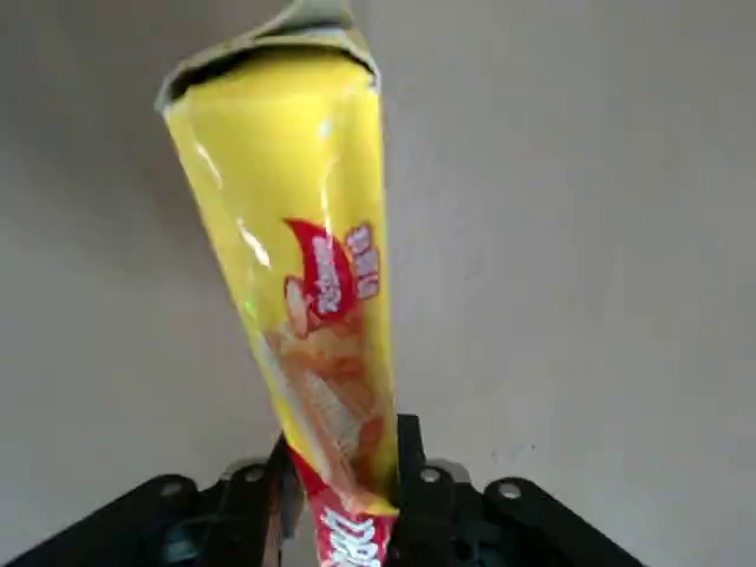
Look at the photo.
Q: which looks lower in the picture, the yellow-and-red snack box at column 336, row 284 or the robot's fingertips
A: the robot's fingertips
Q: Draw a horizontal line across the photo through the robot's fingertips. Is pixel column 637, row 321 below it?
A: no
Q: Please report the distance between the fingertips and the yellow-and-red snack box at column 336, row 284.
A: 9.1 centimeters
